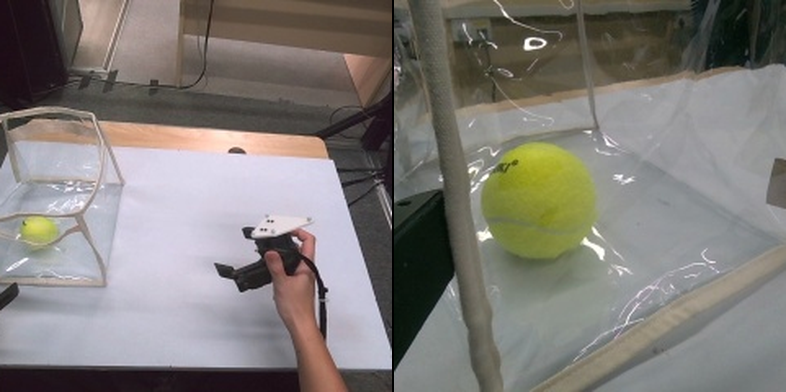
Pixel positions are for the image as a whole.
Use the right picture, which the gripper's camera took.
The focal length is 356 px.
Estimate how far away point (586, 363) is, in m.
0.16
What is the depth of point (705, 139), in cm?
39.2
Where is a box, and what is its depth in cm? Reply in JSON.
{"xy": [450, 164], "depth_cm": 7.7}
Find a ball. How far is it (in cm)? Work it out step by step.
Location: (540, 199)
Endpoints: (489, 225), (590, 175)
Size in pixels = √((590 − 489)² + (225 − 175)²) = 113 px
Real size ≈ 6.5 cm
Distance from the camera = focal length × real size / size in pixels = 356 × 6.5 / 113 = 20.5 cm
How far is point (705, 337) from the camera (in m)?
0.17
